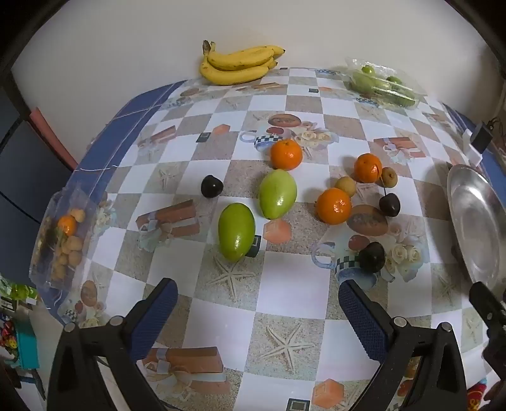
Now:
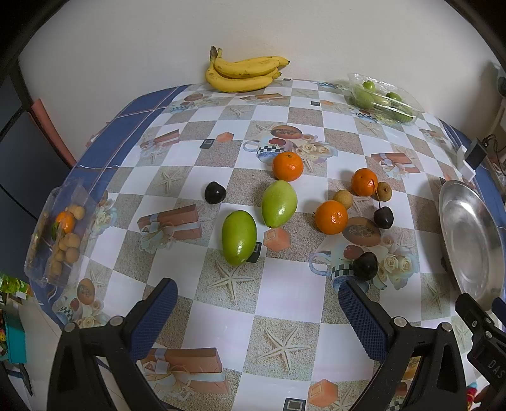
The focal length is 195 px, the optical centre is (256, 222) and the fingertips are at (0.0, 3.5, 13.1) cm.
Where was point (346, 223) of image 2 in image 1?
[350, 211]
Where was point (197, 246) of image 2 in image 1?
[195, 242]
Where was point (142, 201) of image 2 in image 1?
[140, 200]
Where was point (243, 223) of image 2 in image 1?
[240, 216]
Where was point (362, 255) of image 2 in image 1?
[368, 246]
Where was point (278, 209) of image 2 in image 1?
[276, 200]
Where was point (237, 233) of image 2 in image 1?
[234, 227]
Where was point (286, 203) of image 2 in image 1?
[284, 193]
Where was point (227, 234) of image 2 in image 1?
[224, 228]
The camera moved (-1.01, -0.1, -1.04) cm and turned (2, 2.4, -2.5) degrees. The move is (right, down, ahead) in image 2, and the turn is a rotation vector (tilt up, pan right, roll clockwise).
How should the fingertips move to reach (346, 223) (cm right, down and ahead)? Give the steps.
Match in image 1: (350, 211)
Lens distortion: small
Corrected for the turn = (350, 211) rotated by (-2, -2.4, 2.5) degrees = (340, 222)
Shift in x = 340 - 346 = -6 px, too small to triangulate
Estimated depth ≈ 19.5 cm
Right of the camera ≈ 9.8 cm
Down from the camera ≈ 0.0 cm
From the fingertips = (right, down, depth) - fingertips = (9.8, 0.0, 19.5) - (0.0, 3.5, 13.1) = (9.8, -3.5, 6.4) cm
Would closing now pinch that exact spot? no
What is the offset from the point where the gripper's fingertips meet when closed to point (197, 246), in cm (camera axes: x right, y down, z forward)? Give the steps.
Match in image 1: (195, 242)
Lens distortion: small
Corrected for the turn = (195, 242) rotated by (-2, -2.4, 2.5) degrees = (185, 246)
Shift in x = 185 - 197 = -12 px
Pixels from centre = 185 - 256 = -71 px
Depth = (focal length * move right - pixels from centre * move ahead) / shift = (195 * (-1.01) - (-71) * (-1.04)) / (-12) = (-196.95 - 73.84) / (-12) = -270.79 / (-12) = 22.6 cm
Right of the camera ≈ -7.1 cm
Down from the camera ≈ 2.9 cm
From the fingertips = (right, down, depth) - fingertips = (-7.1, 2.9, 22.6) - (0.0, 3.5, 13.1) = (-7.1, -0.6, 9.5) cm
Would closing now pinch that exact spot? no
